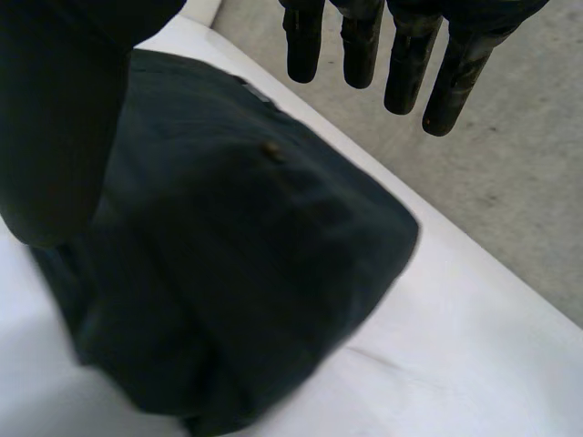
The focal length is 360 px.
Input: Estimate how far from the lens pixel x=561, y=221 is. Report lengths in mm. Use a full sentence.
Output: Measured from the camera, pixel x=561, y=221 is 567 millimetres away.
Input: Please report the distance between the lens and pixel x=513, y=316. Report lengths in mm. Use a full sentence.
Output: The distance from the camera to pixel x=513, y=316 is 465 millimetres.
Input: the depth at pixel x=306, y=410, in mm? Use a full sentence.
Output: Pixel x=306, y=410 has a depth from the camera of 188 millimetres.
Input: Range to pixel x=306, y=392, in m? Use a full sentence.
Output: From the viewpoint of this photo, pixel x=306, y=392 is 0.197 metres away.
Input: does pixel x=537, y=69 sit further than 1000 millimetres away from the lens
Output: no
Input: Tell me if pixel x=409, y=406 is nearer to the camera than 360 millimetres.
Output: yes
